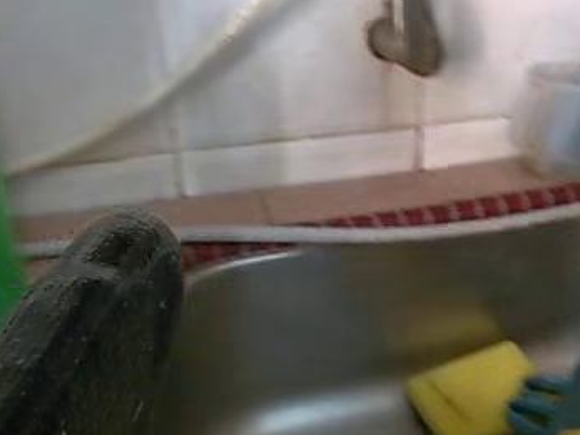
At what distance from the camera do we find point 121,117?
468 mm

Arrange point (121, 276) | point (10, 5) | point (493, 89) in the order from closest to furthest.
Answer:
point (121, 276) < point (10, 5) < point (493, 89)

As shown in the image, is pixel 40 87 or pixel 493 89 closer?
pixel 40 87

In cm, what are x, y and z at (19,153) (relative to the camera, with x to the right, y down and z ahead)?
(-18.1, -4.4, 47.0)

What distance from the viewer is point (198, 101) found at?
0.482m

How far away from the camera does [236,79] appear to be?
481 mm

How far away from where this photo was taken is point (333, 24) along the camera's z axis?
47.6 centimetres

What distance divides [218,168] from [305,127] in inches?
2.79

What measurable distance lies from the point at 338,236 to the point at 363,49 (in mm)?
142

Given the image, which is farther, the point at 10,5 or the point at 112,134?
the point at 112,134

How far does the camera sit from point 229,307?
446 millimetres

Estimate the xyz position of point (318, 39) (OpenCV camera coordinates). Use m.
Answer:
(0.021, -0.127, 0.479)

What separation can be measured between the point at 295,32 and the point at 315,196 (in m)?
0.119

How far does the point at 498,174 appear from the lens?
0.525m

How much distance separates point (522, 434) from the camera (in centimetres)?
44.4

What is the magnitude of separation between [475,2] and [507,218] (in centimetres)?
16.2

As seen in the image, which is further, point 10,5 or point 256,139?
point 256,139

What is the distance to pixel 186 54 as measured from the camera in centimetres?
46.5

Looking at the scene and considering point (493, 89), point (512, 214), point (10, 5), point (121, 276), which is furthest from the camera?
point (493, 89)

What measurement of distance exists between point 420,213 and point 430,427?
15.3cm

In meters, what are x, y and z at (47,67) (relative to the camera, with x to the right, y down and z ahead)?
(-0.156, -0.098, 0.451)

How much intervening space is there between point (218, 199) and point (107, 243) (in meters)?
0.418

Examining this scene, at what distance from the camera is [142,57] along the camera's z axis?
46.1 cm
